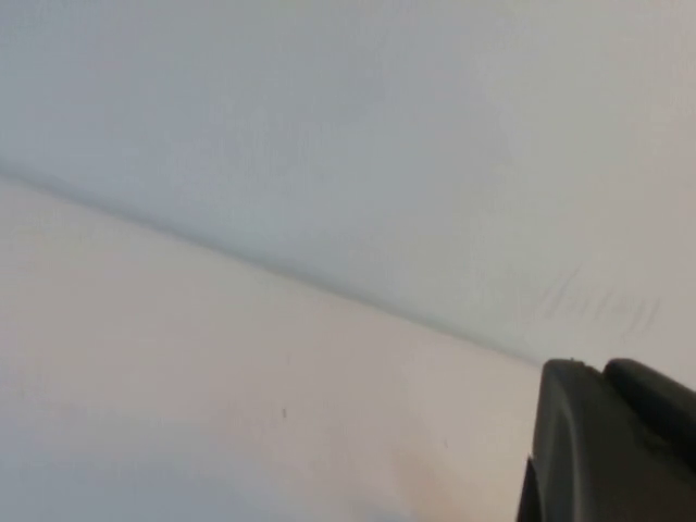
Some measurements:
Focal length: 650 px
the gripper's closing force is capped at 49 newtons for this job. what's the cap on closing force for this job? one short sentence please closing force is capped at 49 newtons.
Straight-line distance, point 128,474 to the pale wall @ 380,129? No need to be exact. 44 cm.
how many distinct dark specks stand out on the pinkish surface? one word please one
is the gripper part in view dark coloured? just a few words yes, it's dark
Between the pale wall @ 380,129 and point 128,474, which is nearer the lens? Point 128,474.
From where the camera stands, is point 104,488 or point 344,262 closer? Point 104,488.
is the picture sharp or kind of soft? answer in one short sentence it's pretty soft and blurry, with little fine detail.
